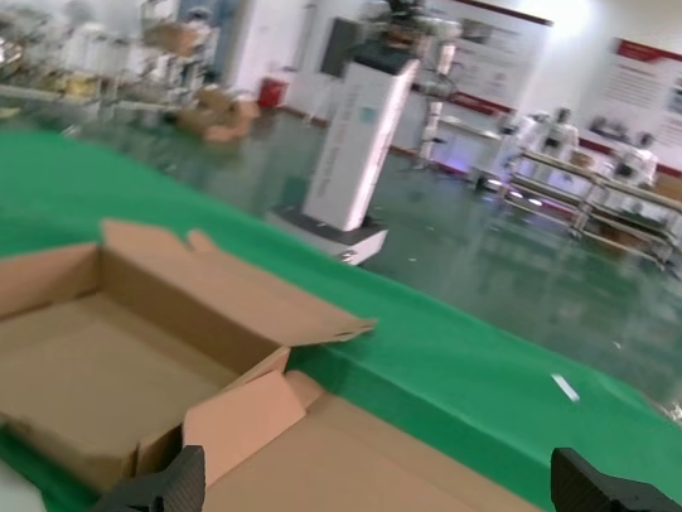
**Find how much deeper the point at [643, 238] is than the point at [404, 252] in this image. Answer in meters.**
1.81m

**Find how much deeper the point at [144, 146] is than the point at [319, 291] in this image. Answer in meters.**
3.28m

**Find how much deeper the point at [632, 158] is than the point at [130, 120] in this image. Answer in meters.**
0.73m

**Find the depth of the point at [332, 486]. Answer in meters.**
0.37m

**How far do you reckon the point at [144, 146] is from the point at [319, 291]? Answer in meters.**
3.75m

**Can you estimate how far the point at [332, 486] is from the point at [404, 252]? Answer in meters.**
3.07m

